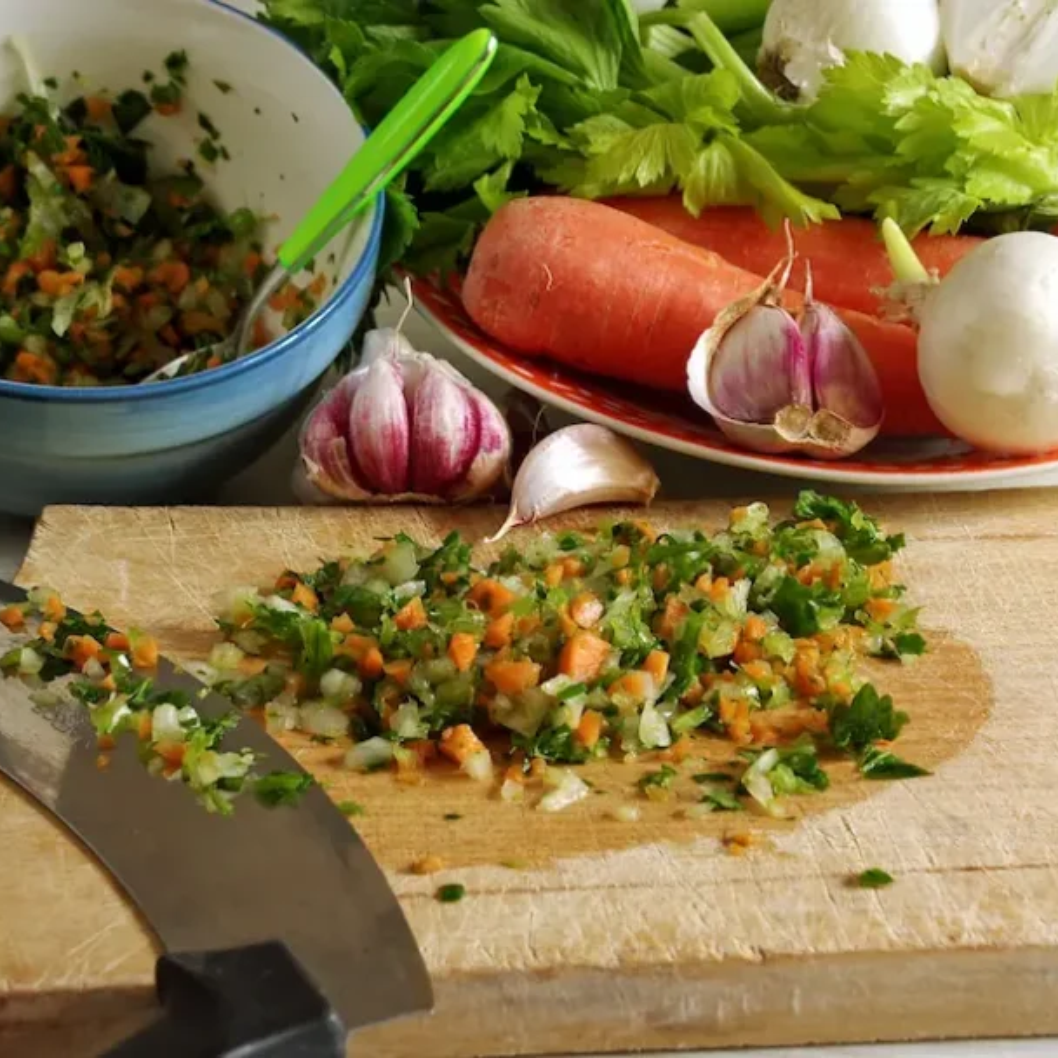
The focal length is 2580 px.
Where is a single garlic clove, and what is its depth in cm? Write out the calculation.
Location: (578, 475)
Endpoints: (486, 538), (644, 456)
Size in the image = sqrt((644 - 486)**2 + (538 - 456)**2) = 178 px
Physical size ~ 4.0 cm
Distance = focal length * physical size / size in the image = 2580 * 4.0 / 178 = 58.0 cm
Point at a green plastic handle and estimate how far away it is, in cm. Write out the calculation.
Location: (392, 145)
Endpoints: (282, 270), (489, 30)
Size in the image = sqrt((489 - 282)**2 + (270 - 30)**2) = 317 px
Physical size ~ 7.2 cm
Distance = focal length * physical size / size in the image = 2580 * 7.2 / 317 = 58.6 cm
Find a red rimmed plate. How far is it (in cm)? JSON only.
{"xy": [869, 463], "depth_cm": 59.5}
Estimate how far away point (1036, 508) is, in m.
0.592
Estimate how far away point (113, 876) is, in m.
0.496
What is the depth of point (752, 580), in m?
0.552
